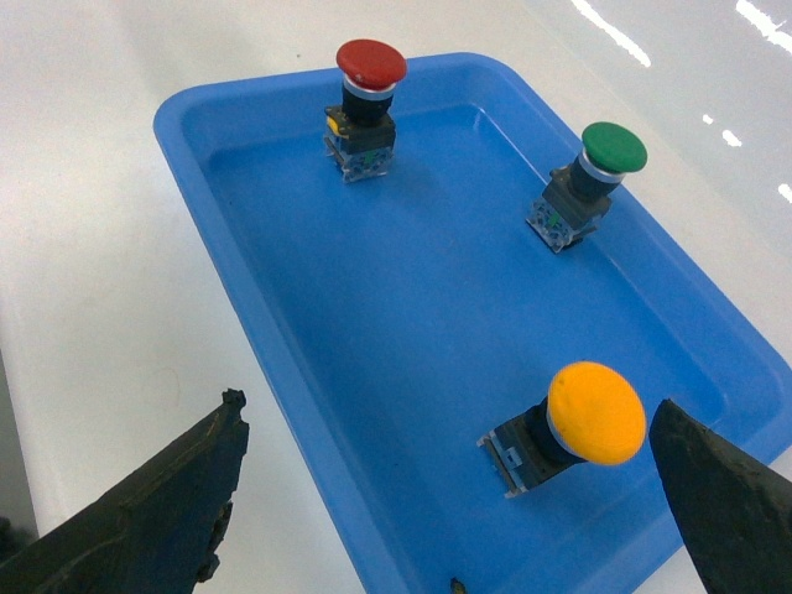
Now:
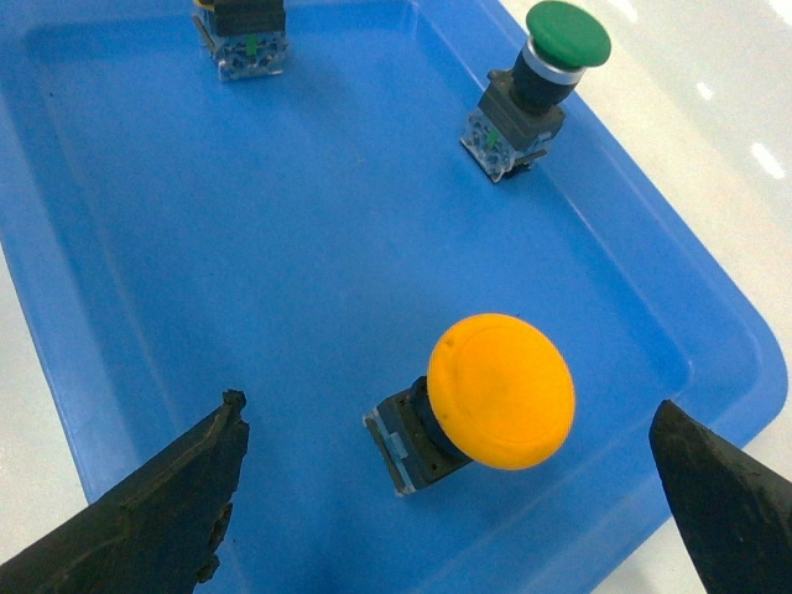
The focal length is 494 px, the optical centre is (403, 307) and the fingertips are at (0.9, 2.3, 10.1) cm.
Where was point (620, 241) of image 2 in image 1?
[659, 297]
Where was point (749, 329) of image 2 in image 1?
[771, 367]
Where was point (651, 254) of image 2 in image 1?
[685, 307]
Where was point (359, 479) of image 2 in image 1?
[477, 484]
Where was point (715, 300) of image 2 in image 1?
[742, 343]
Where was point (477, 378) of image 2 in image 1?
[581, 404]
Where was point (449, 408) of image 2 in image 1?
[566, 424]
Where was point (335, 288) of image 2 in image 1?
[445, 342]
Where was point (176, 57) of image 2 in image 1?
[310, 166]
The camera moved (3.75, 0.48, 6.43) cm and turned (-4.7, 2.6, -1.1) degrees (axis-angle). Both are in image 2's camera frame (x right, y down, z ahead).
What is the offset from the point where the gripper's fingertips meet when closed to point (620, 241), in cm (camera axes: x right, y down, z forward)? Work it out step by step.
Match in image 1: (659, 297)
Lens distortion: small
Corrected for the turn = (659, 297) rotated by (4.7, -2.6, 1.1) degrees = (633, 262)
Parallax in y = 262 - 241 = 21 px
Pixels from centre = 262 - 307 = -45 px
Depth = (focal length * move down - pixels from centre * move ahead) / parallax = (494 * 0.48 - (-45) * 6.43) / 21 = (237.12 - (-289.35)) / 21 = 526.47 / 21 = 25.1 cm
Right of the camera = (x - centre x) * depth / focal length = (620 - 403) * 25.1 / 494 = 11.0 cm
Down from the camera = (y - centre y) * depth / focal length = (241 - 307) * 25.1 / 494 = -3.4 cm
Offset = (right, down, depth) - fingertips = (11.0, -3.4, 25.1) - (0.9, 2.3, 10.1) = (10.1, -5.7, 15.0) cm
Would closing now pinch that exact spot? no
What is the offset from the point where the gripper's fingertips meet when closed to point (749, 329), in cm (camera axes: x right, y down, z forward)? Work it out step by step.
Match in image 1: (771, 367)
Lens distortion: small, but the point shifts too little to triangulate reliably
Depth ~ 21.5 cm
Right of the camera = (x - centre x) * depth / focal length = (749 - 403) * 21.5 / 494 = 15.1 cm
Down from the camera = (y - centre y) * depth / focal length = (329 - 307) * 21.5 / 494 = 1.0 cm
Offset = (right, down, depth) - fingertips = (15.1, 1.0, 21.5) - (0.9, 2.3, 10.1) = (14.2, -1.3, 11.4) cm
Would closing now pinch that exact spot? no
